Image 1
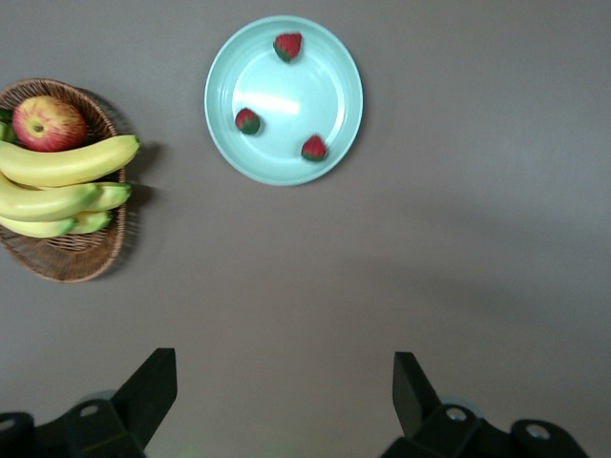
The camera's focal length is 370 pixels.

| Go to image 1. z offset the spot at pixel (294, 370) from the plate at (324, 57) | 11.5cm |
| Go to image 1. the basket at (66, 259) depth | 54.3cm |
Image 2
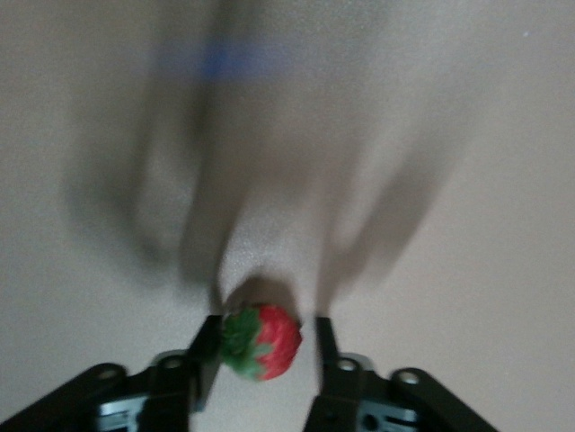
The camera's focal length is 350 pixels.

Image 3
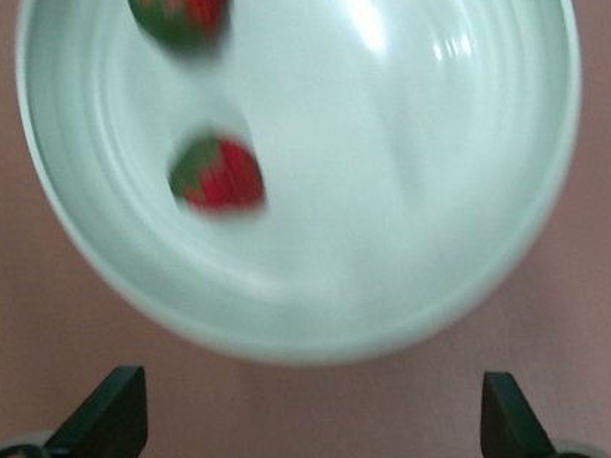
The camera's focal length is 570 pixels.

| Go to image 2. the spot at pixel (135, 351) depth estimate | 16.2cm |
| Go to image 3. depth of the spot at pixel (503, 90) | 20.2cm |
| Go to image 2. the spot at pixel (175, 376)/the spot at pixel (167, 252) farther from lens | the spot at pixel (167, 252) |
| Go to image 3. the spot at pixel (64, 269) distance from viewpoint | 25.4cm |
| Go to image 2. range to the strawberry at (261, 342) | 13.7cm |
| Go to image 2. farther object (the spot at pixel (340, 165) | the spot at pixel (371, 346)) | the spot at pixel (371, 346) |
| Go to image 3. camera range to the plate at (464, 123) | 20.9cm |
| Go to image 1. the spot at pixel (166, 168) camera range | 51.2cm |
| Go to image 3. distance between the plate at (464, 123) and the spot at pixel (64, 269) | 17.8cm |
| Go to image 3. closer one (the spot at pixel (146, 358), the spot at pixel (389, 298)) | the spot at pixel (389, 298) |
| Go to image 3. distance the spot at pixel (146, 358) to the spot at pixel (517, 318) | 15.9cm |
